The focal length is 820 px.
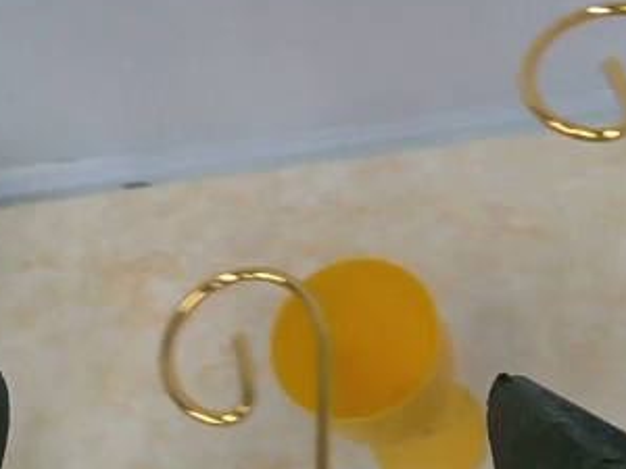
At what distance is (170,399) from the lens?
0.589m

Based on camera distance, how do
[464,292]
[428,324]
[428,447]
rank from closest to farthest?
[428,324], [428,447], [464,292]

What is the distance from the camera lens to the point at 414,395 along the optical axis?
0.357 metres

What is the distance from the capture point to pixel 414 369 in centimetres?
39.1

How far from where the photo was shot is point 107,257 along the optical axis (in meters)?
0.679

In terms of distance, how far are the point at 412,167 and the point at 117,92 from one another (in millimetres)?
240

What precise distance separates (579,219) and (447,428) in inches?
6.57

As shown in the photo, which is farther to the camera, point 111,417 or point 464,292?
point 111,417

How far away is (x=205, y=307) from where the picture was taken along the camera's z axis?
2.039 feet

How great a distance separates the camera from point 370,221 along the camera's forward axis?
2.002ft

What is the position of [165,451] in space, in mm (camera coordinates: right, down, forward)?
(-105, 155, 570)

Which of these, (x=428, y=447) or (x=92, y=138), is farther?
(x=92, y=138)

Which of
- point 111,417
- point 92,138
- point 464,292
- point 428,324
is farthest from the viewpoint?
point 92,138

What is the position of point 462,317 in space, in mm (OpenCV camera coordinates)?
(99, 56, 548)

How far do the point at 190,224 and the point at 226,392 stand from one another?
0.510 ft

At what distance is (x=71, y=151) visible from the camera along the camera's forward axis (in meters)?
0.729

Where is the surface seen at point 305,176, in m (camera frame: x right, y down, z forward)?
(-0.006, -0.045, 0.651)

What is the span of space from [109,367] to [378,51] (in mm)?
311

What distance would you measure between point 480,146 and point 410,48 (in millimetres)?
91

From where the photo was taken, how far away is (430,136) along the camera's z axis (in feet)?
2.069

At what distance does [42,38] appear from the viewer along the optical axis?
0.605m

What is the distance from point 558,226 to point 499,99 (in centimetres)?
11.3

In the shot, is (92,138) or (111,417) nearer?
(111,417)
